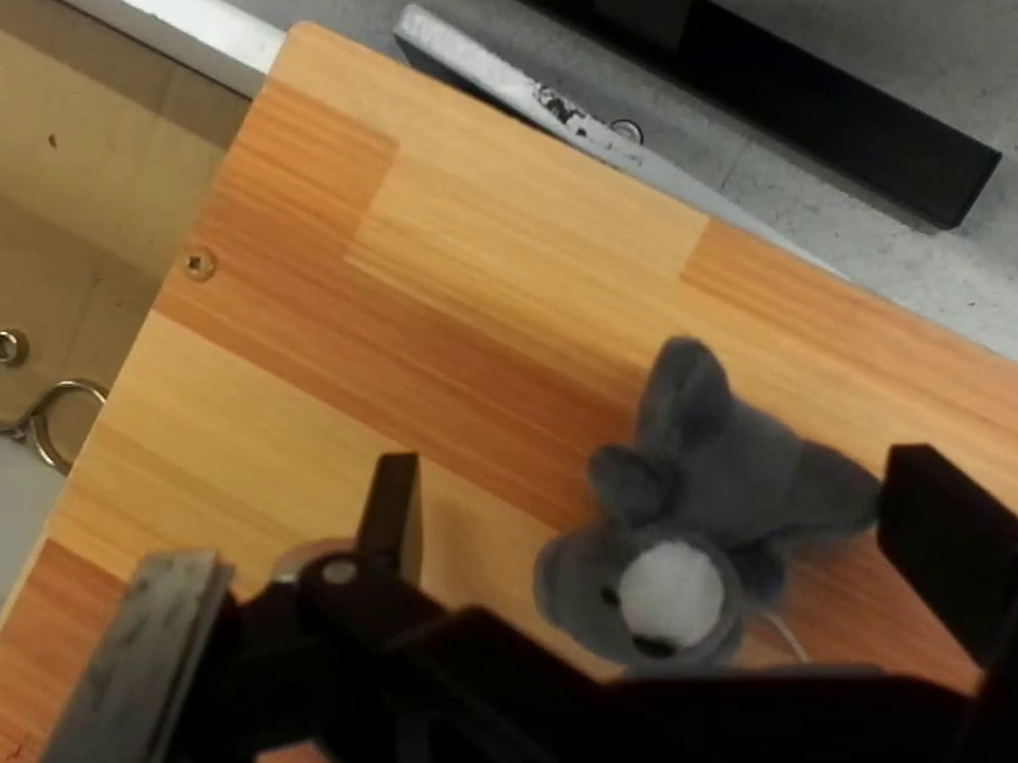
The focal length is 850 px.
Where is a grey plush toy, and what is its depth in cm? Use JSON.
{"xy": [720, 490], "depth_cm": 17.2}
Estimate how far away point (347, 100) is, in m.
0.20
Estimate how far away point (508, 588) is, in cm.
20.0
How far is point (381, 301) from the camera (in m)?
0.20
